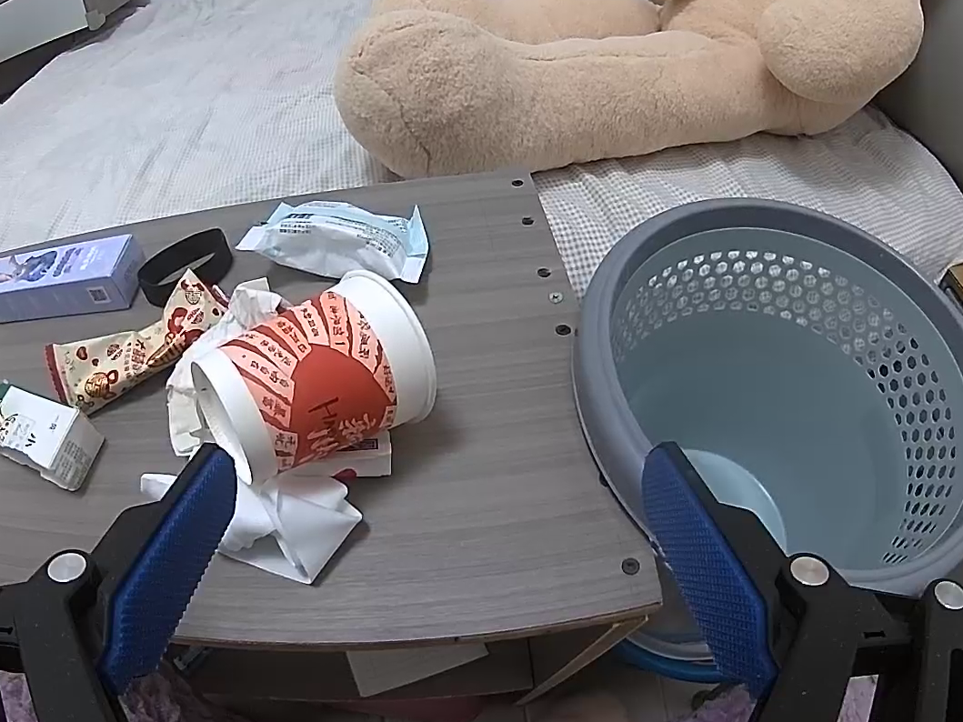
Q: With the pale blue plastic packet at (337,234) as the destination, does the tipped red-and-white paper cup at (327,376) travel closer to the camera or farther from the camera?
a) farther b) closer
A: a
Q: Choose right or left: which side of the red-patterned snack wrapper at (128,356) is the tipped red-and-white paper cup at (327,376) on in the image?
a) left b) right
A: b
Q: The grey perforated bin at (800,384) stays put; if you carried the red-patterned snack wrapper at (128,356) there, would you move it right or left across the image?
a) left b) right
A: b
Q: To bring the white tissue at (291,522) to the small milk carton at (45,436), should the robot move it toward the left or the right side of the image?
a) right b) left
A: b
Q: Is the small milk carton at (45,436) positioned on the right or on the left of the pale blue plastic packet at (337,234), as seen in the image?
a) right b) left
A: b
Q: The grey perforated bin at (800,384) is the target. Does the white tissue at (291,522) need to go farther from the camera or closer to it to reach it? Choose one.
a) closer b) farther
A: b
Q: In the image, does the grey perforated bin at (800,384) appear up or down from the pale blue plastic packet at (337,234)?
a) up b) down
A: b
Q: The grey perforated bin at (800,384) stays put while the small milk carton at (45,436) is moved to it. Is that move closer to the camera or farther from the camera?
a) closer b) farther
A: b
